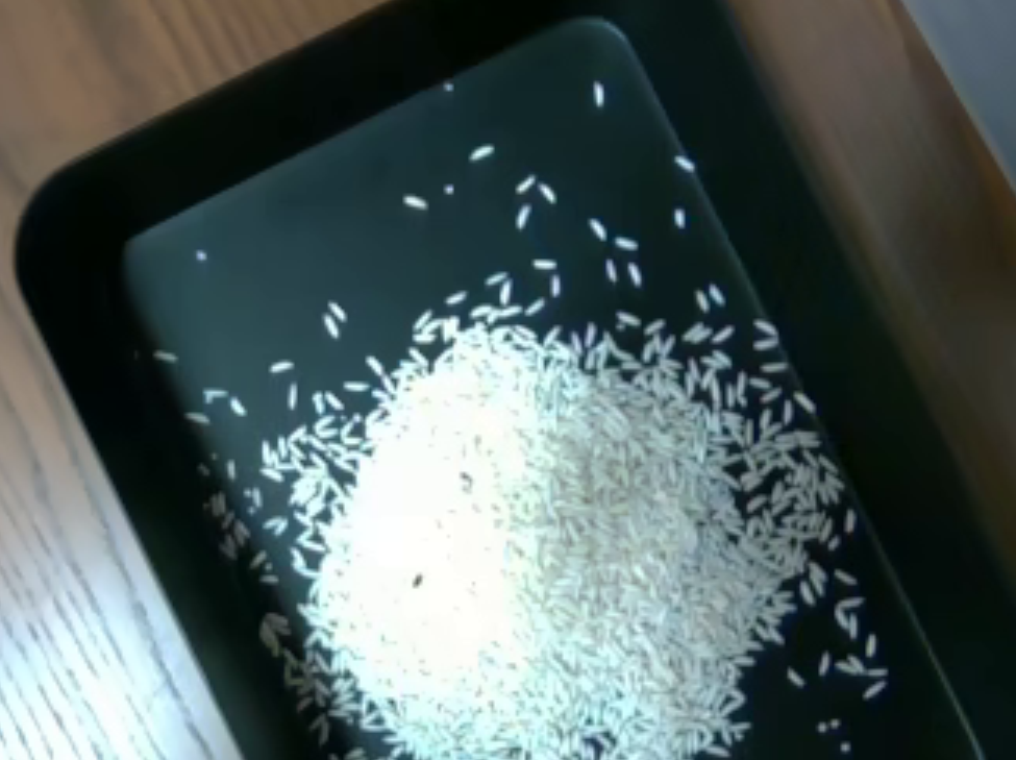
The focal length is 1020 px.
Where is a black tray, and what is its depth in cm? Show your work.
Location: (182, 261)
Edge pixels: (224, 709), (905, 372)
Apparent size = √((905 − 224)² + (709 − 372)²) = 760 px
Real size ≈ 19.9 cm
Depth = focal length × real size ÷ apparent size = 1020 × 19.9 ÷ 760 = 26.7 cm
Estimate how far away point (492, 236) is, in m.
0.28
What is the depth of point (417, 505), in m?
0.28
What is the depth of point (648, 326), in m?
0.28
